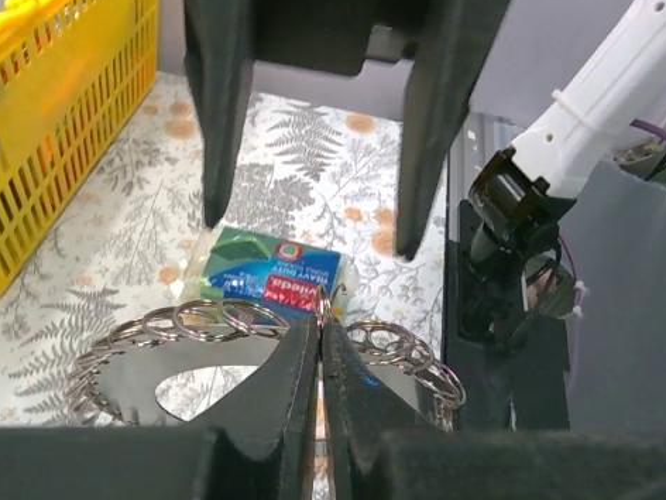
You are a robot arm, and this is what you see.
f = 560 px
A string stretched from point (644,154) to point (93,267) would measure 0.723 meters.
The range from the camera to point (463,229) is 0.642 meters.
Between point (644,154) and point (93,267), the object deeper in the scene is point (644,154).
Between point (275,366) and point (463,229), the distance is 0.562 meters.
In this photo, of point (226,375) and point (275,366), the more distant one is point (226,375).
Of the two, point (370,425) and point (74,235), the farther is point (74,235).
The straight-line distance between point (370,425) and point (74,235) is 0.564 meters.
